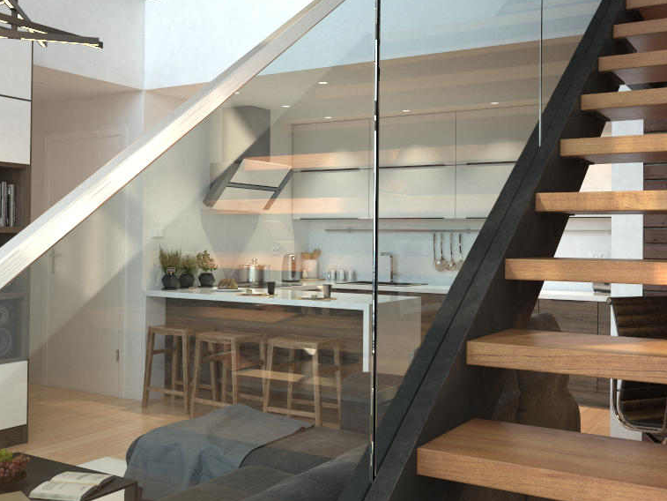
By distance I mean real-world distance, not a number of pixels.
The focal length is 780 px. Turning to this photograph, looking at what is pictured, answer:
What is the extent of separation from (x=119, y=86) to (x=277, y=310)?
5.12 metres

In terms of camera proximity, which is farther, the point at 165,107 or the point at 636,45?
the point at 165,107

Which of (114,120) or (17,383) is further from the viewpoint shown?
(114,120)

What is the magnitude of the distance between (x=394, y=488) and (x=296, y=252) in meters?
0.50

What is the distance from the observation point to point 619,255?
166 inches

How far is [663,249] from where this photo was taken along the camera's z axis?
13.5ft

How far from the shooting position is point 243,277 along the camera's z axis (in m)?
1.09

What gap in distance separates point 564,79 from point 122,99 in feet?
14.3

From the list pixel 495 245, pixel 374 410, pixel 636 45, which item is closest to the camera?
pixel 374 410

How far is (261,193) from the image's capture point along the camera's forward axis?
1.12 m

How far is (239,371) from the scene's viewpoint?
1083mm

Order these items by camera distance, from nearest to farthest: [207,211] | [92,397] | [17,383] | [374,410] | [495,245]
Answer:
[17,383]
[92,397]
[207,211]
[374,410]
[495,245]

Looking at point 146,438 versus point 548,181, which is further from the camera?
point 548,181

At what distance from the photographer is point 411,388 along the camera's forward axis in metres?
1.57

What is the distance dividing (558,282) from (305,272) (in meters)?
5.90

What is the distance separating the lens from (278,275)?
1162 mm

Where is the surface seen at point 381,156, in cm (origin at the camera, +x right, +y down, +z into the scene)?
(9, -17, 144)

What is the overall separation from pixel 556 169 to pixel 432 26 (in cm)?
85

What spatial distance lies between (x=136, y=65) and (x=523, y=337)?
4.83 meters

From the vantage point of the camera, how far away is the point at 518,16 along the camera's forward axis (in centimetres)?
213

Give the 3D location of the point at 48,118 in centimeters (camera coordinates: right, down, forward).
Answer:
(-242, -112, 654)

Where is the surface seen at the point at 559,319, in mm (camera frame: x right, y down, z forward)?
(1770, 540, 6194)

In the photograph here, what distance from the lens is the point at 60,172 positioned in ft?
21.2
